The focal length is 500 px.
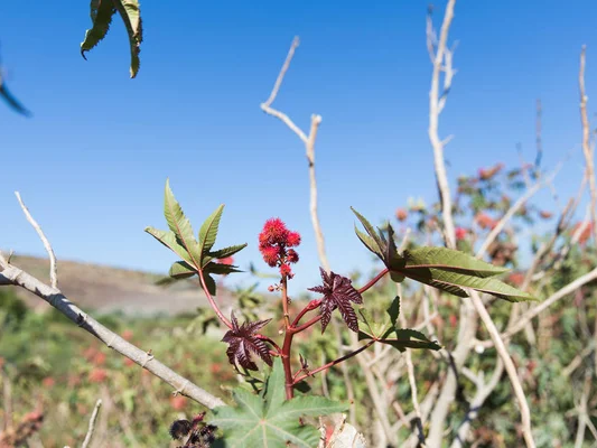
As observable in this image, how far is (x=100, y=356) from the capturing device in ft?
15.2

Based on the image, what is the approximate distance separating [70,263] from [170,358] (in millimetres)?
9348

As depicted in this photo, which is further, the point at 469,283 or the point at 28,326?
the point at 28,326

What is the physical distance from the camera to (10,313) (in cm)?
1028

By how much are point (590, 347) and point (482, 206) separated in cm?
210

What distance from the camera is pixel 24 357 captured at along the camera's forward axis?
305 inches

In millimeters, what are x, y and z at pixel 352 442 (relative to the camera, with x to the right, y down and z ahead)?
(86, 349, 804)

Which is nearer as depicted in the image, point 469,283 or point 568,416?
point 469,283

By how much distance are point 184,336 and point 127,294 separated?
892 centimetres

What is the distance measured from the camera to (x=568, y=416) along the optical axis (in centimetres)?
291

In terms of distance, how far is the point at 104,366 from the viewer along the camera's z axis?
196 inches

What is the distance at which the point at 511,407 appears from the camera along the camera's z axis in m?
3.02

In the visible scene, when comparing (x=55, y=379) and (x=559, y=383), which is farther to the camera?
(x=55, y=379)

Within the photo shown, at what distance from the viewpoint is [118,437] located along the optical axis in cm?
431

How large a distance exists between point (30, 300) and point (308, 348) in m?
11.6

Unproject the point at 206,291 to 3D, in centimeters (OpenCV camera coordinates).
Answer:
(-16, 12, 88)

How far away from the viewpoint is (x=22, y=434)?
228cm

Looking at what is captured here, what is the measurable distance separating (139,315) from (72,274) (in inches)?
86.6

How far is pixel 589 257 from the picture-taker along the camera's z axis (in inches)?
146

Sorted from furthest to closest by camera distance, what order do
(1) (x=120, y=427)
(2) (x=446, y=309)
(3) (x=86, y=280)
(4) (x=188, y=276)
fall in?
(3) (x=86, y=280), (1) (x=120, y=427), (2) (x=446, y=309), (4) (x=188, y=276)

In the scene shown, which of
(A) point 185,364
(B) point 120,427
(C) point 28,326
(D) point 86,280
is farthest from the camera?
(D) point 86,280

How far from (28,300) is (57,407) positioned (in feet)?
27.3

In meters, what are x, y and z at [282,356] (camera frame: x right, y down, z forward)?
(-0.02, 0.20, 0.76)
